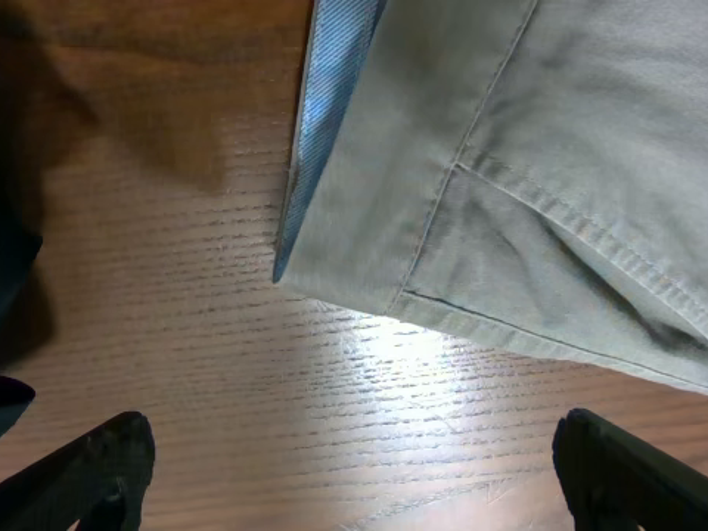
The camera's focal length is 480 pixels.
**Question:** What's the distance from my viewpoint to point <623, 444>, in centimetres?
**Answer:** 7.5 centimetres

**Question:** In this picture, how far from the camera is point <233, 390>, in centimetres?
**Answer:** 17.8 centimetres

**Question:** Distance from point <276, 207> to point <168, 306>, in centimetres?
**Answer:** 5.1 centimetres

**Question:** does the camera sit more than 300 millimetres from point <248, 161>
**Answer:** no

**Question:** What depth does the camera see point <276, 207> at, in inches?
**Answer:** 5.9 inches

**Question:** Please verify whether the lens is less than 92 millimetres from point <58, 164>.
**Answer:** no

